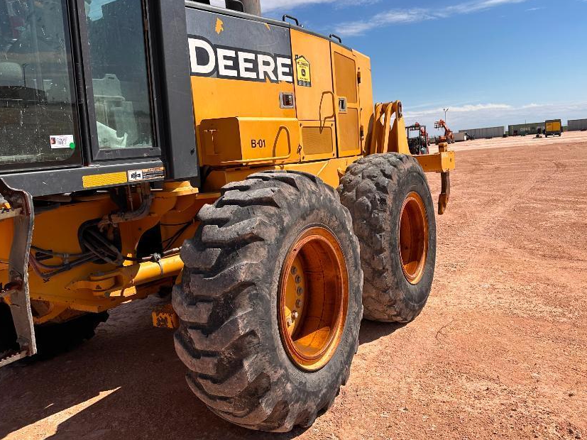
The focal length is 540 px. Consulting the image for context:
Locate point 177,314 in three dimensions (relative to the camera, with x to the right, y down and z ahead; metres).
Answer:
(-0.63, 0.52, 2.95)

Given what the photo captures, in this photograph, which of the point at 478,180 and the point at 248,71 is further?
the point at 478,180

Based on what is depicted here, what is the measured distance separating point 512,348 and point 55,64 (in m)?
3.83

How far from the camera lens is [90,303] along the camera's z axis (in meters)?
3.63

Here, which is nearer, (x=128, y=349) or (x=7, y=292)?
(x=7, y=292)

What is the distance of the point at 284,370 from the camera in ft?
9.79

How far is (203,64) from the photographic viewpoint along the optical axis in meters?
3.74

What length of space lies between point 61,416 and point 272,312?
2054 millimetres

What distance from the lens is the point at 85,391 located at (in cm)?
432

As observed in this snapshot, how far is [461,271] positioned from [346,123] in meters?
2.62

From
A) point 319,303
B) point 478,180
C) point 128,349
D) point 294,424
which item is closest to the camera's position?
point 294,424

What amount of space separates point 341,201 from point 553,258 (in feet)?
12.9

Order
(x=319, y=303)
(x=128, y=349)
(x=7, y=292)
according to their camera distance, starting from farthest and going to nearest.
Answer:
(x=128, y=349) → (x=319, y=303) → (x=7, y=292)

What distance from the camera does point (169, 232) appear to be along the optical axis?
158 inches

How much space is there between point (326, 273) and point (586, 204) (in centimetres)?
961

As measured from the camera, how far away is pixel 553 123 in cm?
6417

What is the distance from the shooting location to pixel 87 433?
3608 millimetres

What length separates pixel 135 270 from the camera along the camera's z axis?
354 centimetres

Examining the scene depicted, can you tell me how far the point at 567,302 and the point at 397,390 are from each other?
2570mm

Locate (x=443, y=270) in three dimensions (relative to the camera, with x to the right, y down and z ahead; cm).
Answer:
(198, 66, 707)

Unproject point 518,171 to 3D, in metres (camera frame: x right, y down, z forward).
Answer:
(8.81, -1.91, 20.79)

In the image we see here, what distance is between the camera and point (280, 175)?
3.30 metres

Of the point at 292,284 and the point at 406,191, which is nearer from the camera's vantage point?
the point at 292,284
